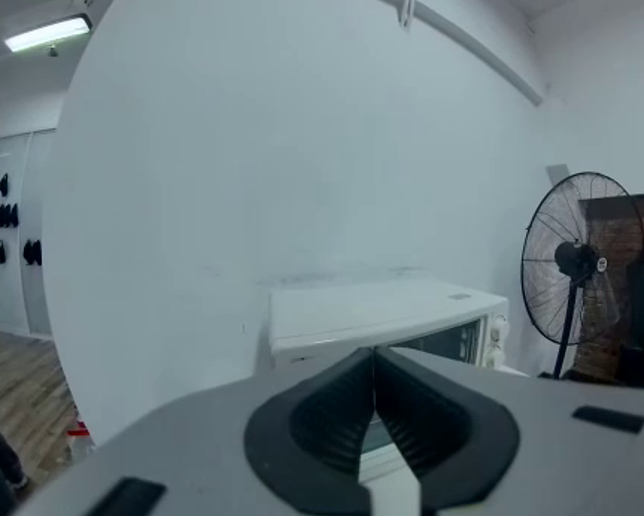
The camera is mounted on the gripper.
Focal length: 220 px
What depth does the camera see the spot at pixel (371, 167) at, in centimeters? About 59.4 centimeters from the camera.
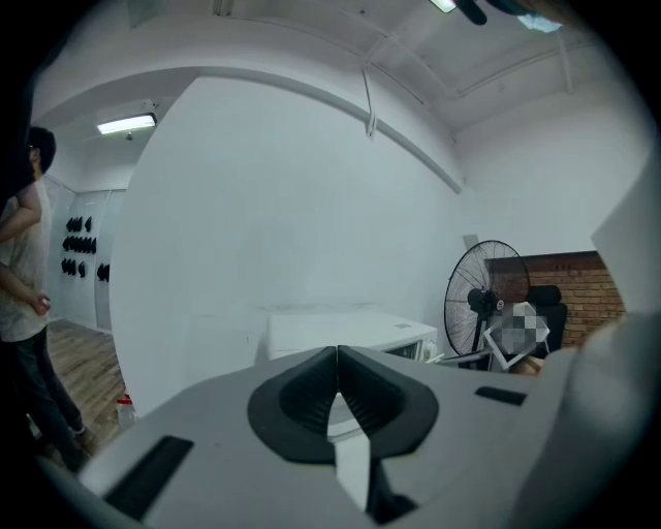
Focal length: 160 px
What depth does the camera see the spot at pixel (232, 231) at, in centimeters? About 45.3 centimeters from the camera.
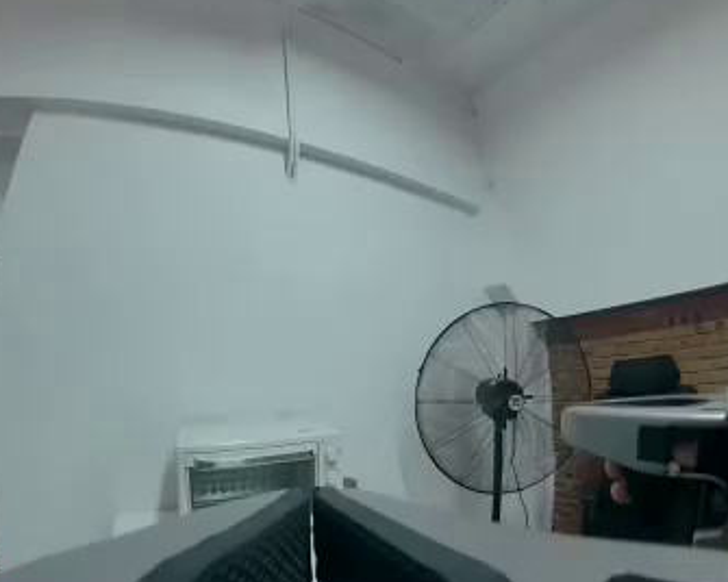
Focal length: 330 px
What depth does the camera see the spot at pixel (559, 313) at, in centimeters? About 164.6 centimeters from the camera.
